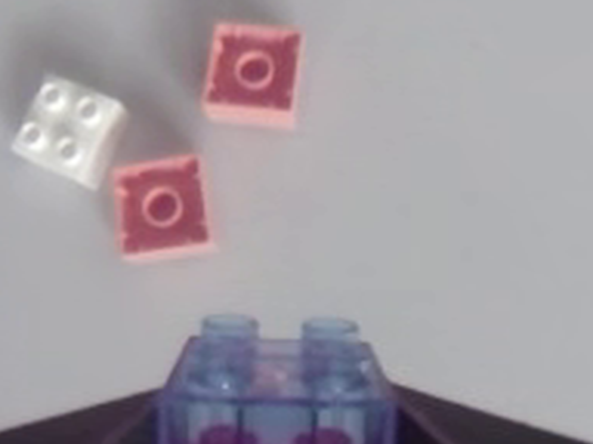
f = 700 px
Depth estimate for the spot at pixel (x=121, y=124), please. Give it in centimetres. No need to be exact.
~25 centimetres
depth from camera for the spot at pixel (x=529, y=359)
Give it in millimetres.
~237 millimetres
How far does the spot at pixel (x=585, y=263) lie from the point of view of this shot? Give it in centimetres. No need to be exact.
~24 centimetres
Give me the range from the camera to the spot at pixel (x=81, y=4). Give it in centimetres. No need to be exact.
~27 centimetres
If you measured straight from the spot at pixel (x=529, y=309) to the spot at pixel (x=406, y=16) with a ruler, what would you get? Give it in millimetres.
~119 millimetres
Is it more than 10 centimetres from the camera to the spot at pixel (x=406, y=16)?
yes
